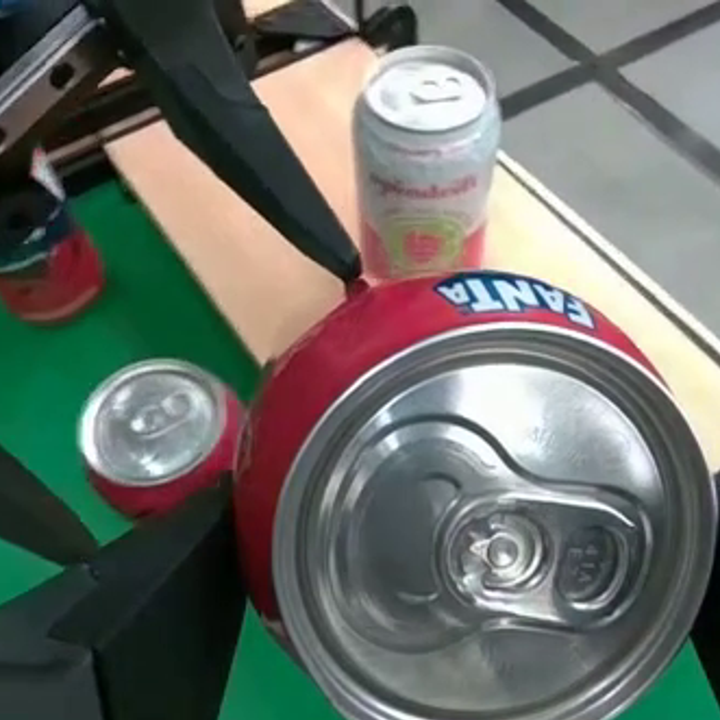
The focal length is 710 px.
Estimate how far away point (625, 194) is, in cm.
159.5
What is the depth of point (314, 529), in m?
0.080
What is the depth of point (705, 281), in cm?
146.6
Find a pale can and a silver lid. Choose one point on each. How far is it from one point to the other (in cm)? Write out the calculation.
Pale can: pixel (427, 120), depth ≈ 29.1 cm
Silver lid: pixel (494, 514), depth ≈ 8.2 cm
Offset in the image plane ≈ 12.4 cm
Depth offset = 29.1 − 8.2 = 20.9 cm
Straight-line distance = √(offset in the image plane² + depth offset²) = √(12.4² + 20.9²) = 24.3 cm
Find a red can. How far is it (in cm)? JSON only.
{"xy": [27, 246], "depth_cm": 37.8}
